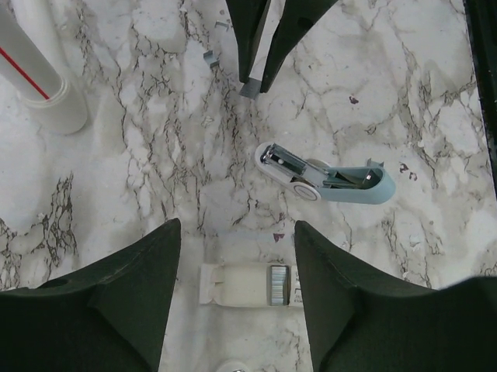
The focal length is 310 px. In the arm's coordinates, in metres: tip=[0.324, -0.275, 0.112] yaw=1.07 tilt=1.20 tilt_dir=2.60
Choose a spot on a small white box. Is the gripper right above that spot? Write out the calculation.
Small white box: at (248, 284)
Where the gripper would land: (230, 251)
Error right in the picture ≈ 0.014 m
Error up in the picture ≈ -0.024 m
Picture right, in the arm's axes = (cos(yaw), sin(yaw)) = (cos(1.07), sin(1.07)) = (0.480, 0.877)
Picture up, in the arm's axes = (-sin(yaw), cos(yaw)) = (-0.877, 0.480)
Move = error right · picture right + error up · picture up = 0.014 · (0.480, 0.877) + (-0.024) · (-0.877, 0.480) = (0.028, 0.001) m
Target = tip + move = (0.324, -0.275) + (0.028, 0.001) = (0.352, -0.274) m
Distance to move = √(0.028² + 0.001²) = 0.028 m
Lined up (within 0.02 m)? 0.028 ≥ 0.02, so no
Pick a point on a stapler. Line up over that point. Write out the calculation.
Stapler: at (322, 177)
Where the gripper would land: (230, 251)
Error right in the picture ≈ 0.072 m
Error up in the picture ≈ 0.058 m
Picture right, in the arm's axes = (cos(yaw), sin(yaw)) = (cos(1.07), sin(1.07)) = (0.480, 0.877)
Picture up, in the arm's axes = (-sin(yaw), cos(yaw)) = (-0.877, 0.480)
Move = error right · picture right + error up · picture up = 0.072 · (0.480, 0.877) + 0.058 · (-0.877, 0.480) = (-0.016, 0.091) m
Target = tip + move = (0.324, -0.275) + (-0.016, 0.091) = (0.308, -0.184) m
Distance to move = √((-0.016)² + 0.091²) = 0.092 m
Lined up already (within 0.02 m)? 0.092 ≥ 0.02, so no
